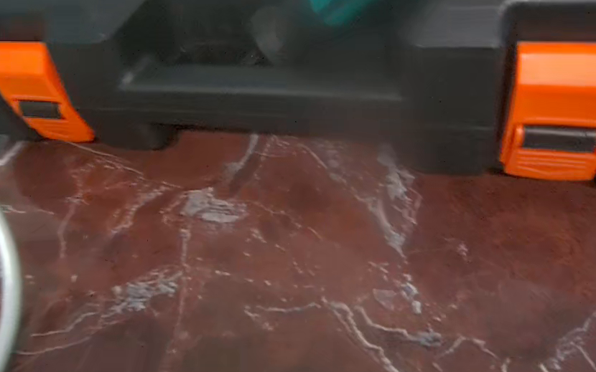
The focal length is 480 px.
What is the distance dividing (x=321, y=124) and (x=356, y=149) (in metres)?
0.04

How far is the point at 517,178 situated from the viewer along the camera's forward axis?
205 mm

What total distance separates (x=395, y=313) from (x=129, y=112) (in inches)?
5.52

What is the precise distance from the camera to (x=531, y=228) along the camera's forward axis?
0.19 meters

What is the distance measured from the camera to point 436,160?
195 mm

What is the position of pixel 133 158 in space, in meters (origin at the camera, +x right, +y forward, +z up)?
(-0.087, 0.250, 0.014)

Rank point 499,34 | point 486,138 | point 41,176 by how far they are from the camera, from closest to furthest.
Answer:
point 499,34 < point 486,138 < point 41,176

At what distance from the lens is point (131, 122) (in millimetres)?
223

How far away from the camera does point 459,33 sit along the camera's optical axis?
15.6 centimetres

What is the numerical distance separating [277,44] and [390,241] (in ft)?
0.28

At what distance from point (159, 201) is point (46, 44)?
81 millimetres

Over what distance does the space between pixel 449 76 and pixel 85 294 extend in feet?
0.55

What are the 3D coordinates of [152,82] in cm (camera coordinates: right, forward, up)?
(-6.3, 20.3, 4.2)

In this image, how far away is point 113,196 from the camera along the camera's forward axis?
235 millimetres

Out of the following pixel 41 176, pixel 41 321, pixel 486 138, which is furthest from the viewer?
pixel 41 176

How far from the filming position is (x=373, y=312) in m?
0.18

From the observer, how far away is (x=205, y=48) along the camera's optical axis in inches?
8.60

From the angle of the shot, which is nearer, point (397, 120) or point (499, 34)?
point (499, 34)

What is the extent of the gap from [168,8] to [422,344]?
166 mm

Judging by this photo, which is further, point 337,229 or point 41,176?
point 41,176

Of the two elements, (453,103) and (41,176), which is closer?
(453,103)

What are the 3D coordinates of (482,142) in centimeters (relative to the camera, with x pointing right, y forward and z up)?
(6.8, 17.9, 1.5)

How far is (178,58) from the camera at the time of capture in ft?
0.73
